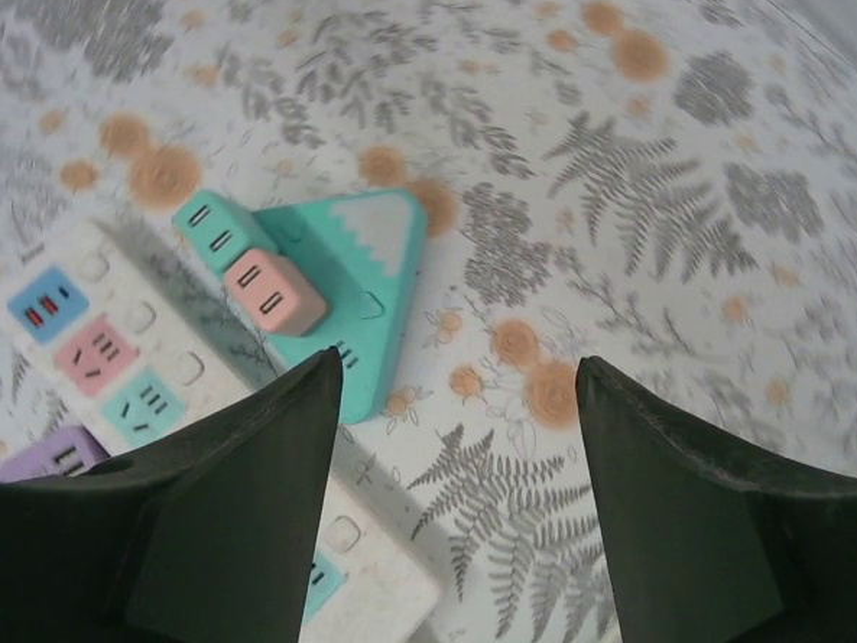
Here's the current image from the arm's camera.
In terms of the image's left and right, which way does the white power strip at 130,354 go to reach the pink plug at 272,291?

right

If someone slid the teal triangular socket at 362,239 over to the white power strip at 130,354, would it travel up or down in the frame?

down

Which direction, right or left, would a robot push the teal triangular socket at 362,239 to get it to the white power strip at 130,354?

left

